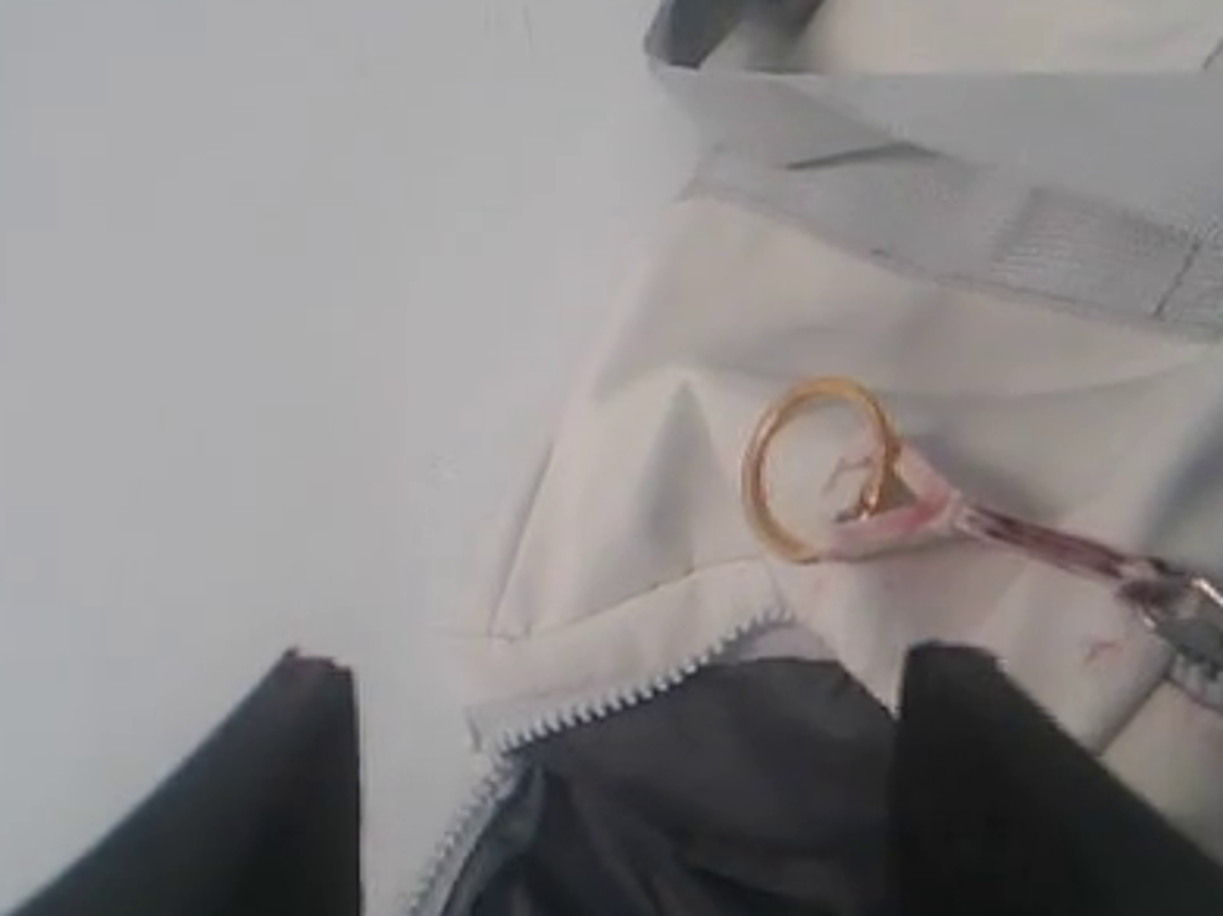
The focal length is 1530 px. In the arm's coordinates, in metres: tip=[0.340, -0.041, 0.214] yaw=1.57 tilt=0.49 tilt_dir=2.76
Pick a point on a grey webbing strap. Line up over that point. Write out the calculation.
Grey webbing strap: at (1130, 195)
Going straight down, the gripper lands at: (399, 572)
Gap right in the image ≈ 0.112 m
Gap up in the image ≈ 0.069 m
Image right, in the arm's axes = (cos(yaw), sin(yaw)) = (cos(1.57), sin(1.57)) = (0.001, 1.000)
Image up, in the arm's axes = (-sin(yaw), cos(yaw)) = (-1.000, 0.001)
Move = gap right · image right + gap up · image up = 0.112 · (0.001, 1.000) + 0.069 · (-1.000, 0.001) = (-0.069, 0.112) m
Target = tip + move = (0.340, -0.041) + (-0.069, 0.112) = (0.271, 0.071) m
Length of the move = √((-0.069)² + 0.112²) = 0.132 m
Lined up already (within 0.02 m)? 0.132 ≥ 0.02, so no
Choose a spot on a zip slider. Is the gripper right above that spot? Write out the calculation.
Zip slider: at (1180, 608)
Going straight down, the gripper lands at: (399, 572)
Gap right in the image ≈ 0.099 m
Gap up in the image ≈ 0.003 m
Image right, in the arm's axes = (cos(yaw), sin(yaw)) = (cos(1.57), sin(1.57)) = (0.001, 1.000)
Image up, in the arm's axes = (-sin(yaw), cos(yaw)) = (-1.000, 0.001)
Move = gap right · image right + gap up · image up = 0.099 · (0.001, 1.000) + 0.003 · (-1.000, 0.001) = (-0.003, 0.099) m
Target = tip + move = (0.340, -0.041) + (-0.003, 0.099) = (0.337, 0.058) m
Length of the move = √((-0.003)² + 0.099²) = 0.099 m
Lined up (within 0.02 m)? 0.099 ≥ 0.02, so no
